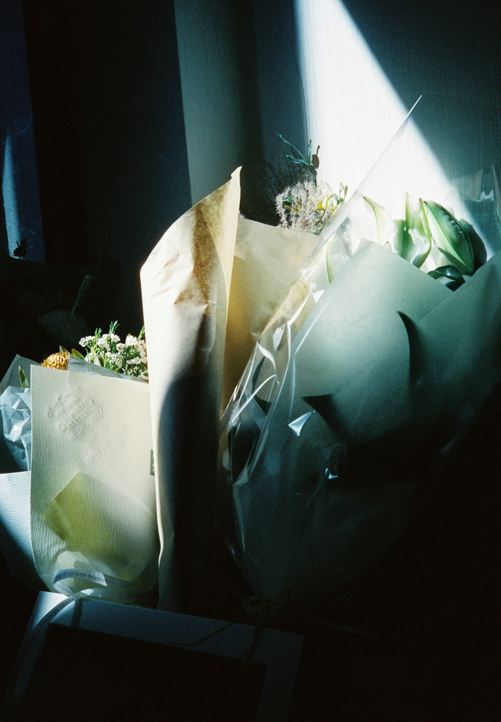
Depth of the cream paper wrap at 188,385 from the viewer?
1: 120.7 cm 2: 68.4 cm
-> 2
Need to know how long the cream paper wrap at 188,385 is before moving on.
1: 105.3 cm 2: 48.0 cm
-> 2
